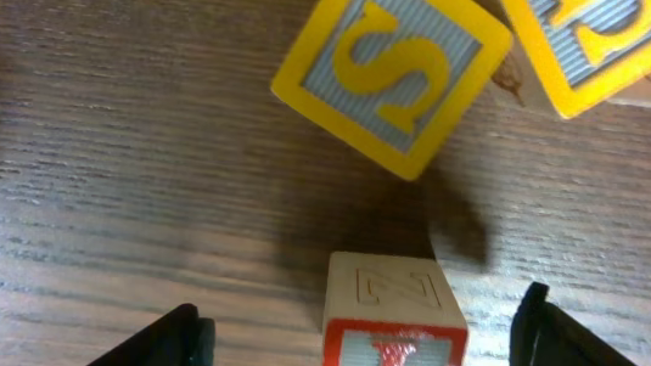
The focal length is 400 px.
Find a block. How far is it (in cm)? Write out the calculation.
Location: (394, 322)
Endpoints: (323, 327), (467, 335)
Apparent size = √((467 − 323)² + (335 − 327)²) = 144 px
Real size ≈ 3.0 cm
Depth = focal length × real size / apparent size = 400 × 3.0 / 144 = 8.3 cm
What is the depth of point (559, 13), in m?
0.064
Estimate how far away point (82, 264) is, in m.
0.111
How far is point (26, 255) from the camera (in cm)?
11.0
